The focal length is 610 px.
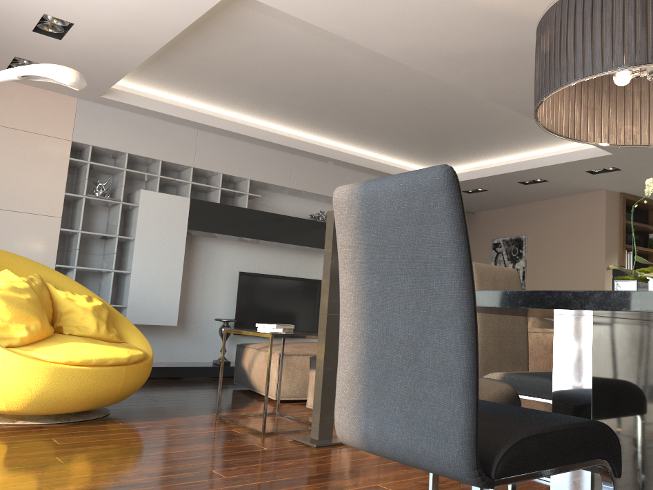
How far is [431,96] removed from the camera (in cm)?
537

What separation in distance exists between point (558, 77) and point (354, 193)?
3.07 feet

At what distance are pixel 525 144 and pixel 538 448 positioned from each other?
5891 mm

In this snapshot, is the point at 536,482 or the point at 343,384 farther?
the point at 536,482

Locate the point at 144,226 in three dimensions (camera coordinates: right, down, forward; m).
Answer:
(-1.73, -0.18, 6.05)

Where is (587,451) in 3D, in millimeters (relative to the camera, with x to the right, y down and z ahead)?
(539, 428, 1211)

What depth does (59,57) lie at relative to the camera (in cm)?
485

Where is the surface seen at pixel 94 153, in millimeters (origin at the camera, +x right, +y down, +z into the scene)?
(-2221, -883, 6133)

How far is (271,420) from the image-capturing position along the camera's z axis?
394 cm

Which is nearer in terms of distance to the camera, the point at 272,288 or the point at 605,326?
the point at 605,326

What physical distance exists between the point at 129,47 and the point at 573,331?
13.0 ft

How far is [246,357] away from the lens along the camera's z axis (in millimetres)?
5307

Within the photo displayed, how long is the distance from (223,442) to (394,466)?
944 mm

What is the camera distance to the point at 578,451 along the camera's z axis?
1193mm

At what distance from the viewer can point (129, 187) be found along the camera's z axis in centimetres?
635

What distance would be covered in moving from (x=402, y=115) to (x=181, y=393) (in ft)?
10.7

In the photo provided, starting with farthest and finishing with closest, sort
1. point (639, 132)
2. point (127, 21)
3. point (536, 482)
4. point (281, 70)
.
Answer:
point (281, 70) > point (127, 21) > point (536, 482) > point (639, 132)

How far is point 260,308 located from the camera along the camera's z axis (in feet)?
23.0

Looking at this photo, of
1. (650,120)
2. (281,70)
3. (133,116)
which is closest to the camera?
(650,120)

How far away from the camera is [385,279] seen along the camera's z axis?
121 centimetres

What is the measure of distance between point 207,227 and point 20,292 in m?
2.81

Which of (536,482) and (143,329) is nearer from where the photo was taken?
(536,482)

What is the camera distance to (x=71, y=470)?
8.55 feet
